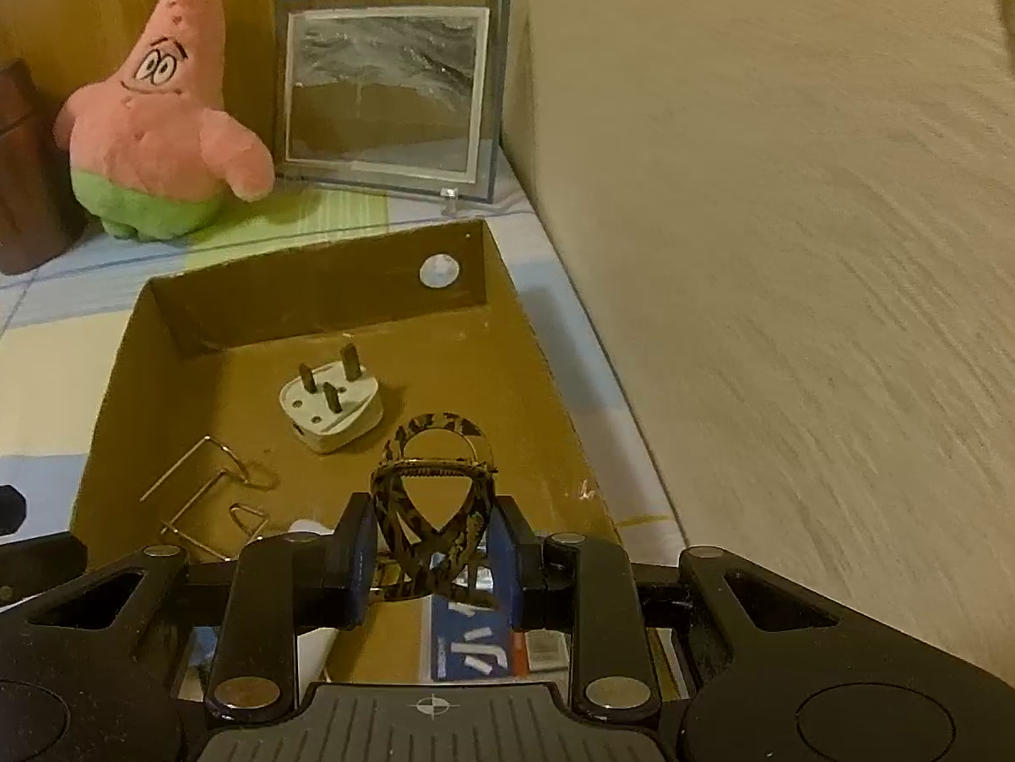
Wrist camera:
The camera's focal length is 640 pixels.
Which lateral direction should the cardboard box at pixel [210, 348] be displaced in so that it is horizontally centred in the frame, the camera remaining stationary?
Answer:
Right
Compared with 2.5 centimeters, is the white plug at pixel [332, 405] wider?
Answer:
Yes
